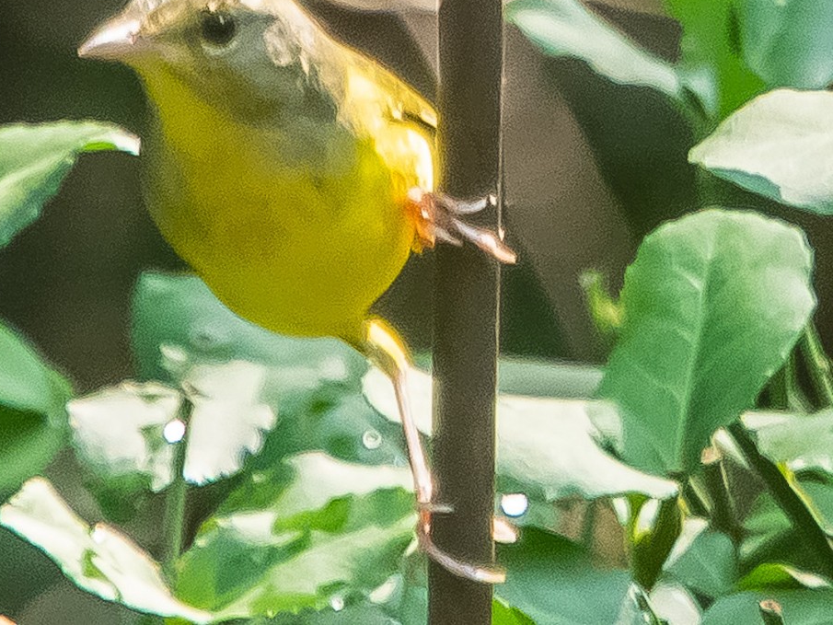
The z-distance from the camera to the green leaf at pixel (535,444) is 25.4 centimetres.
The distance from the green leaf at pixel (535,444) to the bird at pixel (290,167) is 5.0 centimetres.
